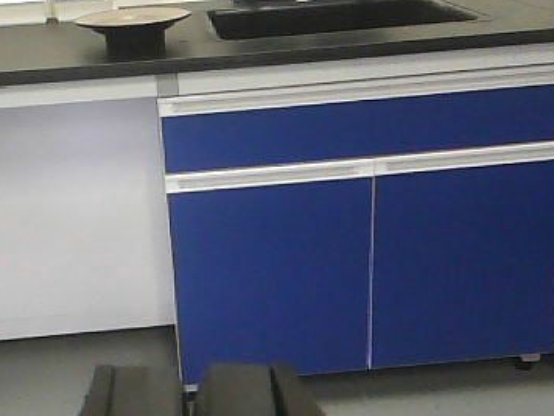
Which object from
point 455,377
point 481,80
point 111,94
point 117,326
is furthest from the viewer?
point 117,326

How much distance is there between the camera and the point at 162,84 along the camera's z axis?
1353mm

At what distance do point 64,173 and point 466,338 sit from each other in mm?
959

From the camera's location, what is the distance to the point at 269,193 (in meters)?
1.470

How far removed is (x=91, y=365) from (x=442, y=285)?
834mm

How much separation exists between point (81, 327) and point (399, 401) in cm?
79.5

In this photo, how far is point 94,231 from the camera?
1819 mm

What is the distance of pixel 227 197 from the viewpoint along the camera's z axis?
1.457 metres

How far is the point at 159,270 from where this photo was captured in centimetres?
188.2

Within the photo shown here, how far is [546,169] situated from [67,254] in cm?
107.5

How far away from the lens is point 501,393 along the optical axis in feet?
5.575

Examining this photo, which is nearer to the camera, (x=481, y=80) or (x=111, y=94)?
(x=111, y=94)

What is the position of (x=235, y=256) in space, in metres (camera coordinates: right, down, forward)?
(-0.081, 0.095, 1.505)

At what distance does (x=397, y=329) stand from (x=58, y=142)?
0.856 metres

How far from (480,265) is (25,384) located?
3.420ft

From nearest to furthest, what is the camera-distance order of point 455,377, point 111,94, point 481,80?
point 111,94
point 481,80
point 455,377

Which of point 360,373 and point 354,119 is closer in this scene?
point 354,119

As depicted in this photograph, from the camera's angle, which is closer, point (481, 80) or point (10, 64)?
point (10, 64)

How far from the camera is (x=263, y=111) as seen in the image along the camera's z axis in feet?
4.614

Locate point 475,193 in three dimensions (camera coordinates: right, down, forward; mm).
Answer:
(380, -27, 1546)

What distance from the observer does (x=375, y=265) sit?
1.568 metres

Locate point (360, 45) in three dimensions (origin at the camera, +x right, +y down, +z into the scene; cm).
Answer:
(14.3, -28.2, 136.6)

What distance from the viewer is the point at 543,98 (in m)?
1.493
